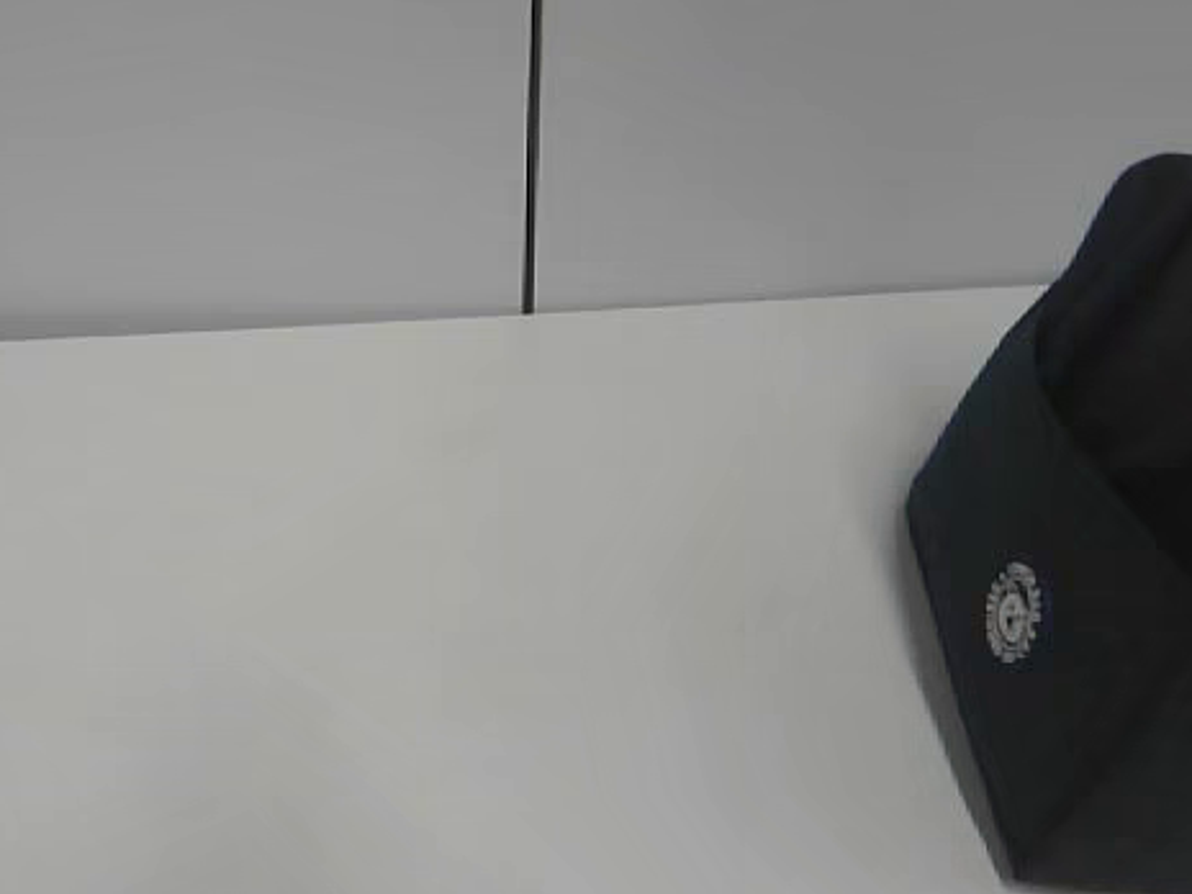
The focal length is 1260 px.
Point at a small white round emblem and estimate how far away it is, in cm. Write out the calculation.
Location: (1013, 597)
Opposite edges: (1014, 563), (1014, 664)
Size in pixels = 664 - 563 = 101 px
Real size ~ 3.3 cm
Distance from the camera = focal length * real size / size in pixels = 1260 * 3.3 / 101 = 41.2 cm
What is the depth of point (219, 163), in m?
0.649
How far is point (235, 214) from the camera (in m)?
0.667
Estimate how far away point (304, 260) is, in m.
0.688
